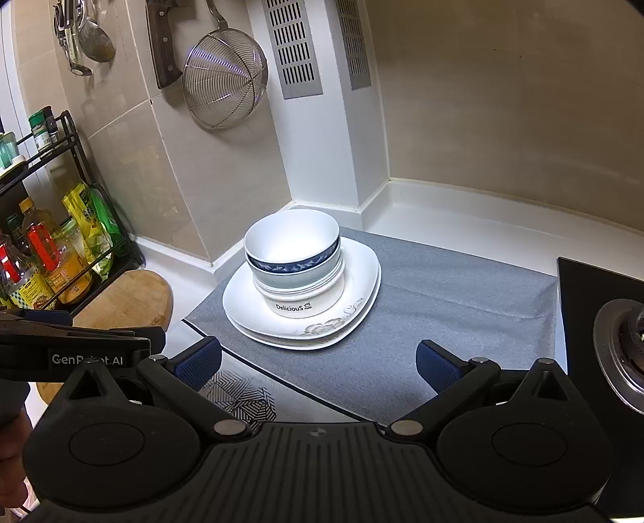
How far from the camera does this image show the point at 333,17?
0.969ft

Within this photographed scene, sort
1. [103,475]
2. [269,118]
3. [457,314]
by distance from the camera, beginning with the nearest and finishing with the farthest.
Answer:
[103,475], [457,314], [269,118]

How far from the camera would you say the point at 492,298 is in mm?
292

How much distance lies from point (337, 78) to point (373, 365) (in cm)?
35.7

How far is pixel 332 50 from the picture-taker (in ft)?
1.04

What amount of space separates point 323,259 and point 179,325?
0.21 metres

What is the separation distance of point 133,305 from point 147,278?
82 mm

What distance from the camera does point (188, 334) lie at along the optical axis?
0.35m

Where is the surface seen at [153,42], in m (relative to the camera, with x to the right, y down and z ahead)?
(-0.197, -0.267, 0.228)

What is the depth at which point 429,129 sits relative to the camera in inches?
18.34

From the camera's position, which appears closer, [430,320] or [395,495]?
[395,495]

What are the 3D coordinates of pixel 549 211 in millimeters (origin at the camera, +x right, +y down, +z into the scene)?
(399, -109, 418)

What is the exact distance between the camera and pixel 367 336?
29.3 cm

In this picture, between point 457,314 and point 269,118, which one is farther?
point 269,118

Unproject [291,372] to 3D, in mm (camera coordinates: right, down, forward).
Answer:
(-32, 96, 281)

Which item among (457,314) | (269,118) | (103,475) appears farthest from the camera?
(269,118)

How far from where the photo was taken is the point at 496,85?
343mm

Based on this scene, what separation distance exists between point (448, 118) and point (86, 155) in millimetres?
759

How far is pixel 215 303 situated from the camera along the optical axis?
390 millimetres

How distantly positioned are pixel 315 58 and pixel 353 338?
1.195 ft

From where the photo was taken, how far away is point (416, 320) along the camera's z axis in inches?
11.50

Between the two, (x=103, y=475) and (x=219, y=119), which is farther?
(x=219, y=119)

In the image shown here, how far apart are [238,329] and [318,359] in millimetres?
108
